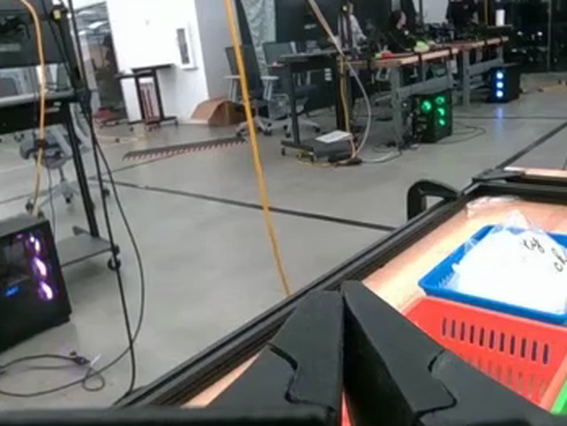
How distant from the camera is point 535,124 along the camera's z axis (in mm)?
4499

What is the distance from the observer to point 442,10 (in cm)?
573.1

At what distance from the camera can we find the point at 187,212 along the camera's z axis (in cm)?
362.4

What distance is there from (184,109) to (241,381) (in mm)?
6483

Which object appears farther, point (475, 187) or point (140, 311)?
point (140, 311)

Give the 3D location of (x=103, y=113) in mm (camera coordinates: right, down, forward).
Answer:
(-2106, -1167, 6143)

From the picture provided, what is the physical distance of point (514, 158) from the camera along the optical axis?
3585mm

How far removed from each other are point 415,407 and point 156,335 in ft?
7.202

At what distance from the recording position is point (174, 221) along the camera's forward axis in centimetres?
347.2

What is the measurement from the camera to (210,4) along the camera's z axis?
5.992 m

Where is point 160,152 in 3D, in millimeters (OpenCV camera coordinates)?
(-1273, -628, 5435)

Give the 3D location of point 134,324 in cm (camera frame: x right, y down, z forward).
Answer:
(-64.0, 47.6, 225.8)

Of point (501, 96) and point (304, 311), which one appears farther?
point (501, 96)

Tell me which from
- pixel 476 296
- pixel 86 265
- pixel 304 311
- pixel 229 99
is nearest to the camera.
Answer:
pixel 304 311

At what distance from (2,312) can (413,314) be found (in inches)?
91.72

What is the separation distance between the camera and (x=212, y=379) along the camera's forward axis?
425 millimetres

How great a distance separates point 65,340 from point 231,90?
14.577ft

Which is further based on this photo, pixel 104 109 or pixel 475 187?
pixel 104 109

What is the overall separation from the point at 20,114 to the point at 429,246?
225.3 cm

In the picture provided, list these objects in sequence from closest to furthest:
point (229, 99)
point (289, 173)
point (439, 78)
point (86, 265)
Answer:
point (86, 265) < point (289, 173) < point (439, 78) < point (229, 99)

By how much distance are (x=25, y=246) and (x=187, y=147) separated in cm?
326.6

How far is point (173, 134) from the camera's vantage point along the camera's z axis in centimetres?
602.0

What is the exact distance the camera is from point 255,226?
314.2 centimetres
